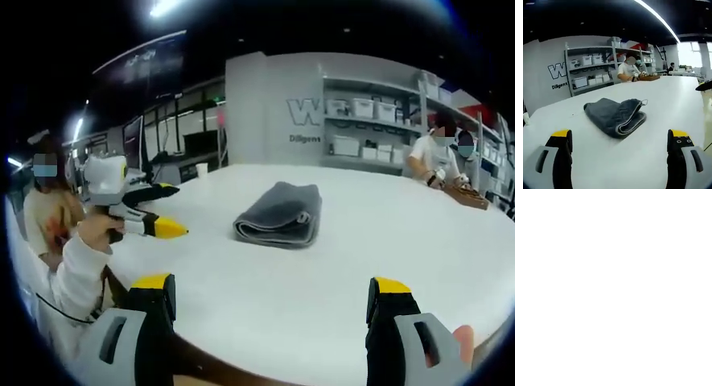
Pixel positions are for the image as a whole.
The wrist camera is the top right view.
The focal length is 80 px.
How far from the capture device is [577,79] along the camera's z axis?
2.135 meters

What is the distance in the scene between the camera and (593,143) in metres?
0.230

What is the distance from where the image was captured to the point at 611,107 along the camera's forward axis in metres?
0.416

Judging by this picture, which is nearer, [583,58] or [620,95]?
[620,95]

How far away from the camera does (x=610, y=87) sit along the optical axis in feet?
3.884

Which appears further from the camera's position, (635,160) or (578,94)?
(578,94)

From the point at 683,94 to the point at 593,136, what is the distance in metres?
0.624

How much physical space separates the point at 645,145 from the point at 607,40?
11.349 feet

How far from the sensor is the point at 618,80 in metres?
1.922

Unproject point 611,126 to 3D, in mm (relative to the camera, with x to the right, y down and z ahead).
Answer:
(-19, 109, 264)

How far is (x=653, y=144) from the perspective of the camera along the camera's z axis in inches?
7.46

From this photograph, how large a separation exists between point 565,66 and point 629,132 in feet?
9.029

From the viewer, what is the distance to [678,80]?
976mm

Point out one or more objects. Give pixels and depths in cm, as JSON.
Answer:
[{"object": "folded towel", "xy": [613, 116], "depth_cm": 30.1}, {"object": "seated person", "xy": [627, 71], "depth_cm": 163.1}, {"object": "white table", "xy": [550, 122], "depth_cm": 37.9}]

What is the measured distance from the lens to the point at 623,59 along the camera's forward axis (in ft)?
9.591

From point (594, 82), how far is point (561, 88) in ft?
3.687

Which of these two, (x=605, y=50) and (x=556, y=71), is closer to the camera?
(x=556, y=71)

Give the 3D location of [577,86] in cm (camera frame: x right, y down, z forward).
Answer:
(-114.9, -23.1, 219.5)
